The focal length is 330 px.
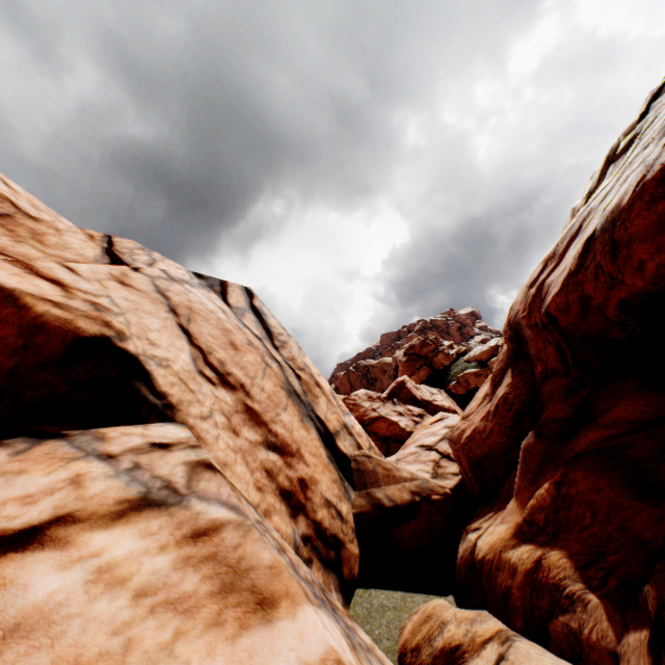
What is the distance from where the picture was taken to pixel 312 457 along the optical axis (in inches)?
424

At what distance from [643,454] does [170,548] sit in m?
6.53

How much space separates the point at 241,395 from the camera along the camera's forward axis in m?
9.64

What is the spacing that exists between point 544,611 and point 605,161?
539 inches

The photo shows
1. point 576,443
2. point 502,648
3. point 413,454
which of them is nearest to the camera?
point 502,648

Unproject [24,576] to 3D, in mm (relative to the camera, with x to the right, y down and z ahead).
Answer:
(-2762, 2184, 2980)

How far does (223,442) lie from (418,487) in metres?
7.22

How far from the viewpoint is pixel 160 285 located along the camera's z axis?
9.76 m

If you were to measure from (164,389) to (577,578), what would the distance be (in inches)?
301

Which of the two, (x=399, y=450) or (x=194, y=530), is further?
(x=399, y=450)

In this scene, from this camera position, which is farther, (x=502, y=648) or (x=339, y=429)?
(x=339, y=429)

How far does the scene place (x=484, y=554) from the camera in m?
6.93

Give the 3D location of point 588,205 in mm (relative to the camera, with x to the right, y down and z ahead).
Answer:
(6009, -2986, 7801)

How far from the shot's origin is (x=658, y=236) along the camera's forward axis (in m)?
4.62

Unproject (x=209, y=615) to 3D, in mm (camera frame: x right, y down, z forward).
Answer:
(-1089, 2503, 2939)

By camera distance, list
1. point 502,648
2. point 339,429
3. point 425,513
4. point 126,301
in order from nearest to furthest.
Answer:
point 502,648 → point 126,301 → point 425,513 → point 339,429

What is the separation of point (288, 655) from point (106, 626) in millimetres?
1514

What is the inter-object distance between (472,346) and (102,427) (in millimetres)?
64362

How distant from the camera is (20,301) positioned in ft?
18.4

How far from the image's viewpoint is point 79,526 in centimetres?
357

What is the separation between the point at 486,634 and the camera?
5.11 meters

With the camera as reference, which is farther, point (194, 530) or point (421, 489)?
point (421, 489)

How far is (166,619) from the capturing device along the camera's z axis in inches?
112
